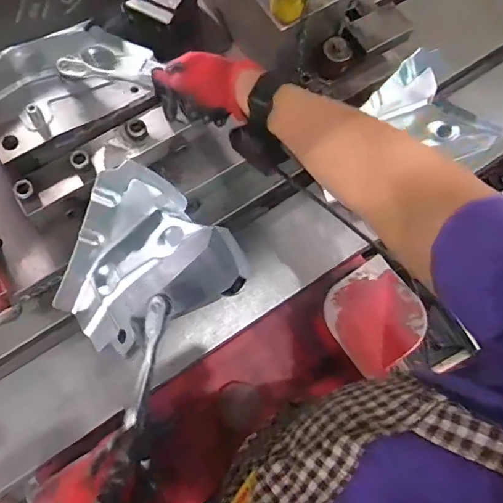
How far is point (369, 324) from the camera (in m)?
0.564
